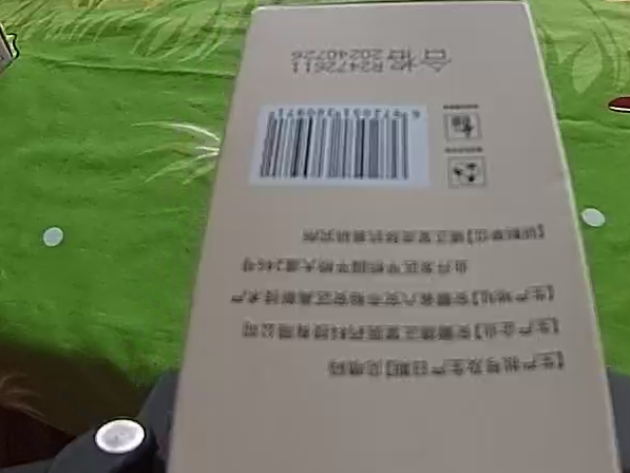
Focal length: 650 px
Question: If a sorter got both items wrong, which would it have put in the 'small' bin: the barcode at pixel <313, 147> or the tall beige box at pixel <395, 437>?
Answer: The tall beige box.

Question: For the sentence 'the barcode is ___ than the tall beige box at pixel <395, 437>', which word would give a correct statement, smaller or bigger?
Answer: Smaller.

